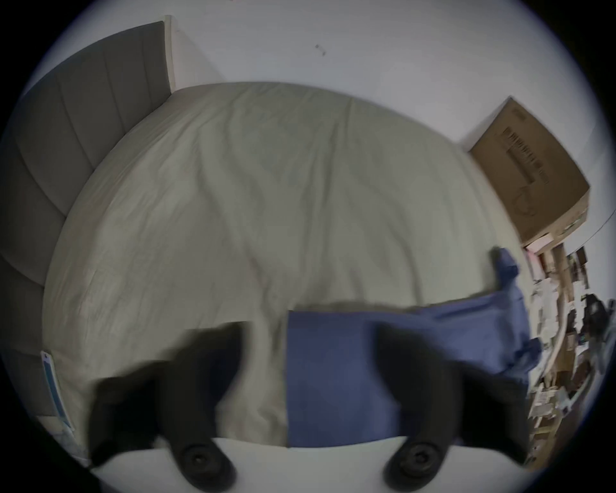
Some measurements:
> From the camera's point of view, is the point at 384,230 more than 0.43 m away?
No.
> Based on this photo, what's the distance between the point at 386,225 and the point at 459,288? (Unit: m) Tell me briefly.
Looks like 0.156 m.
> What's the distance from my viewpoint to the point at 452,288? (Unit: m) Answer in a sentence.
It's 0.207 m away.
